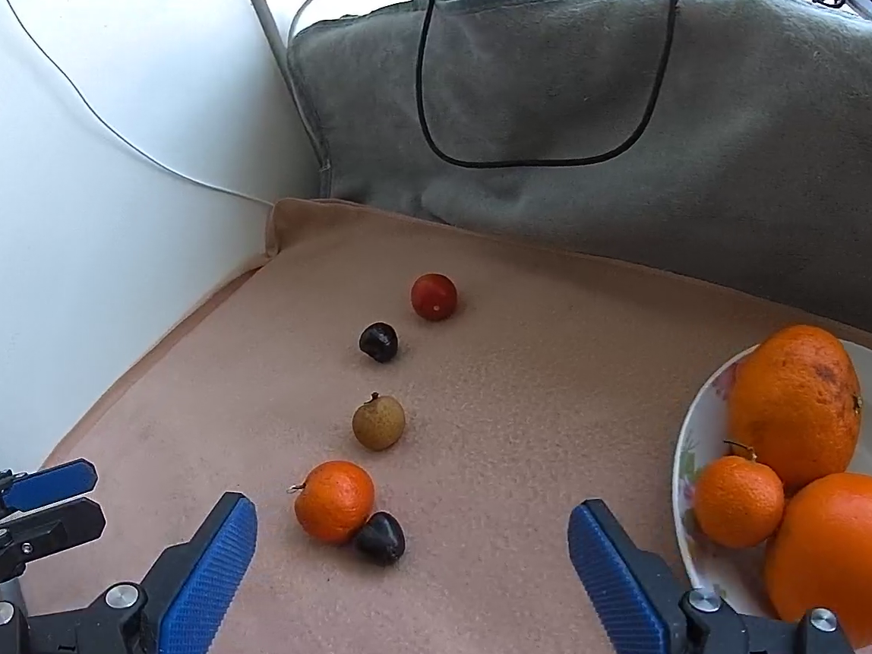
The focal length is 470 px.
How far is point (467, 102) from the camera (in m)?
0.269
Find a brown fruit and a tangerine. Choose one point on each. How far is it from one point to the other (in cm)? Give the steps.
Brown fruit: pixel (377, 421), depth ≈ 24.6 cm
Tangerine: pixel (335, 500), depth ≈ 20.6 cm
Difference in the image plane ≈ 3.7 cm
Depth difference = 24.6 - 20.6 = 4.0 cm
Total distance = √(difference in the image plane² + depth difference²) = √(3.7² + 4.0²) = 5.4 cm
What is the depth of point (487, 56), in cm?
22.9
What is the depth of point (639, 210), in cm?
23.0
